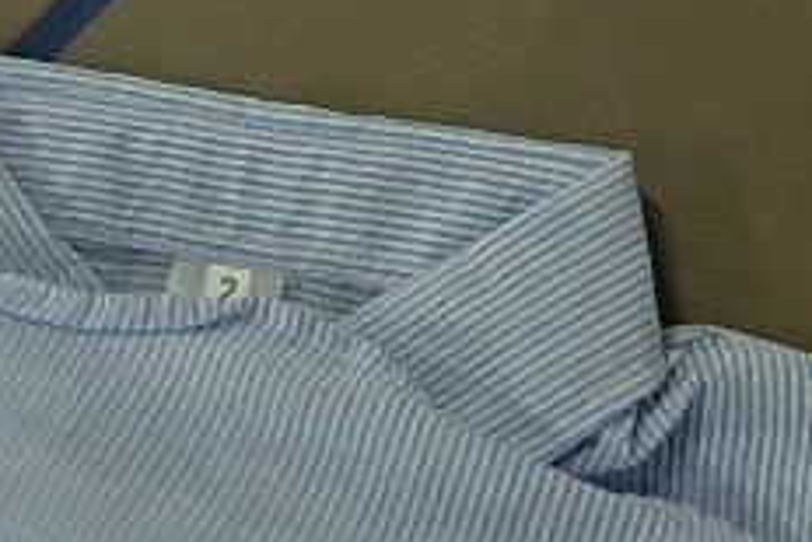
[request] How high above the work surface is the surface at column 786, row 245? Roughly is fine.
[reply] ~0 cm
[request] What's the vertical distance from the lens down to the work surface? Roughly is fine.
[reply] ~34 cm
